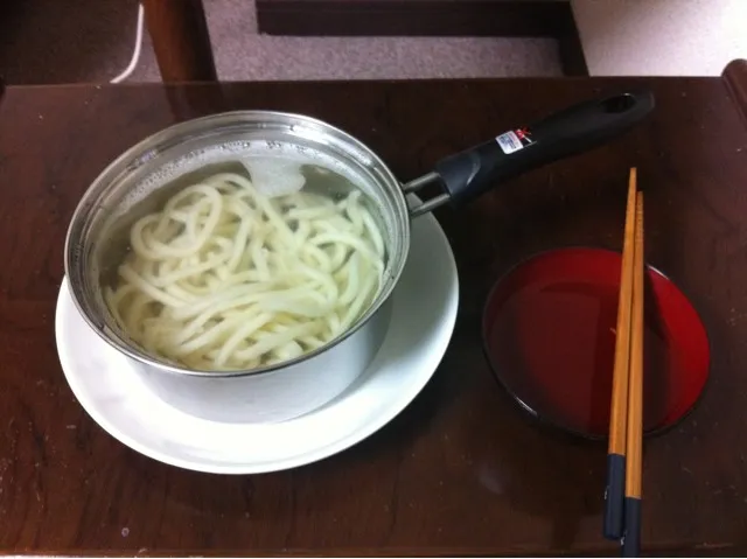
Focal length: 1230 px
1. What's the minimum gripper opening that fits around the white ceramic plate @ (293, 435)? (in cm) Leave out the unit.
20.1
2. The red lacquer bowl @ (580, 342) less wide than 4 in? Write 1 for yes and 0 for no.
0
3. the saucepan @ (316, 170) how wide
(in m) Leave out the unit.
0.161
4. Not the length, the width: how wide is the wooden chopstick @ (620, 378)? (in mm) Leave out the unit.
7
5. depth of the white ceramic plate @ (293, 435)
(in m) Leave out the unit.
0.667
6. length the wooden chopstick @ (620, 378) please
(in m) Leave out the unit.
0.189
